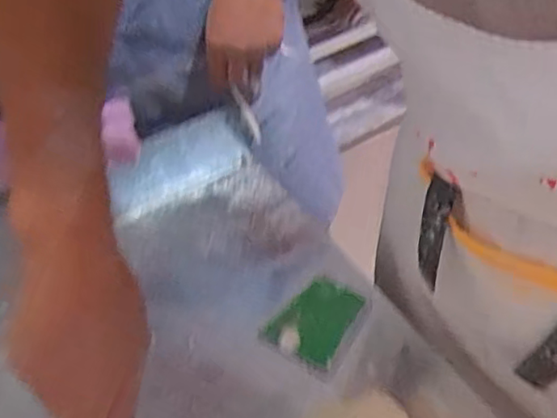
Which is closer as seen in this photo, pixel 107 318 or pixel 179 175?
pixel 107 318

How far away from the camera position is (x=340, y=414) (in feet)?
1.839

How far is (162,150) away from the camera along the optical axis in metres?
0.739

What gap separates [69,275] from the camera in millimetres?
399

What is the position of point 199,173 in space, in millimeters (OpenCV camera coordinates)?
(-99, -45, 802)

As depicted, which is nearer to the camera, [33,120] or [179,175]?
[33,120]

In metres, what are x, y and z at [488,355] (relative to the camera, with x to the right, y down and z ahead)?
(0.200, 0.139, 0.602)

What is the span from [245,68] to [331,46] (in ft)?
4.901

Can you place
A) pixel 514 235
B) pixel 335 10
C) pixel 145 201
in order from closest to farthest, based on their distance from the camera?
pixel 514 235 < pixel 145 201 < pixel 335 10

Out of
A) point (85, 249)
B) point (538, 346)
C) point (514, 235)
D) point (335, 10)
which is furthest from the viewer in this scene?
point (335, 10)

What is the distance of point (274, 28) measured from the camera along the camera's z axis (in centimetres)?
68.8

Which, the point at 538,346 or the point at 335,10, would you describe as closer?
the point at 538,346

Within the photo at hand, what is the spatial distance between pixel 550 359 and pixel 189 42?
509 mm

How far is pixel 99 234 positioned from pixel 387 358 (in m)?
0.318

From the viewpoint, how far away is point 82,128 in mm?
417

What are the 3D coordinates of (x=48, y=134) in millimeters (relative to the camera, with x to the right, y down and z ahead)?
(-144, -47, 403)

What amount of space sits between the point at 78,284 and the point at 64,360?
1.84 inches

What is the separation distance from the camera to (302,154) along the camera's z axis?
957 mm

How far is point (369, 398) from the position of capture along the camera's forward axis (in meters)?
0.574

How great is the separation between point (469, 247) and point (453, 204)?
36mm

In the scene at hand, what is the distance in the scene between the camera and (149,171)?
0.744m

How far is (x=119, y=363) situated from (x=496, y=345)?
1.126ft

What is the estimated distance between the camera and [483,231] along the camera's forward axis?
0.483 metres
